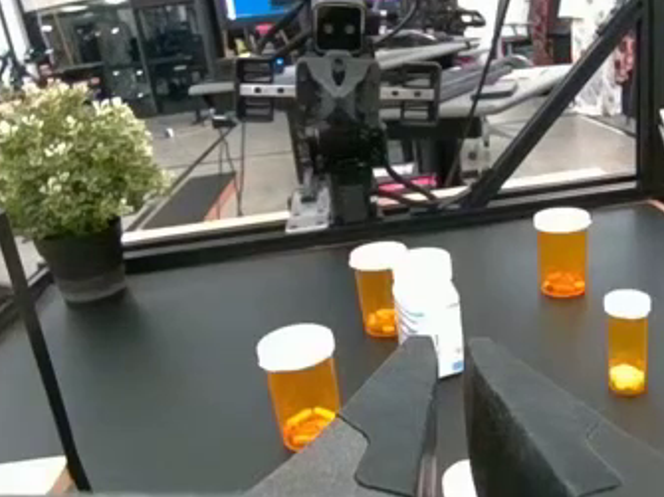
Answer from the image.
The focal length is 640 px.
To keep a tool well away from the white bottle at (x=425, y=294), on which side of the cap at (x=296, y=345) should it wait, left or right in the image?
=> Left.
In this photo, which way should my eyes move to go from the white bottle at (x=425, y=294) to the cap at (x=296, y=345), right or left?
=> Left.
